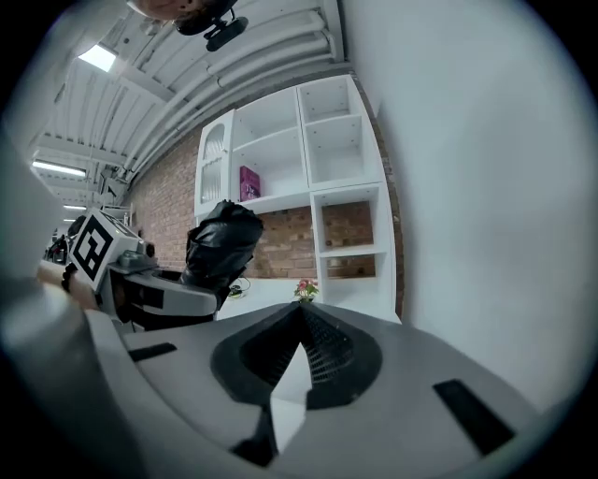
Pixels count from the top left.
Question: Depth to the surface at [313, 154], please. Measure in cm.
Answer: 65.6

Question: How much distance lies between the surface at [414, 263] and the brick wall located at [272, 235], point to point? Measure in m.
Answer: 0.877

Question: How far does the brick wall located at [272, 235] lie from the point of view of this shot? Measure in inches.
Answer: 38.3

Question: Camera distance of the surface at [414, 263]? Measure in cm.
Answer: 60.4

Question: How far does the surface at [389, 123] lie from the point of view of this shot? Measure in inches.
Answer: 23.4

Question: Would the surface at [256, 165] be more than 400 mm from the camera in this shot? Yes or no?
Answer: yes

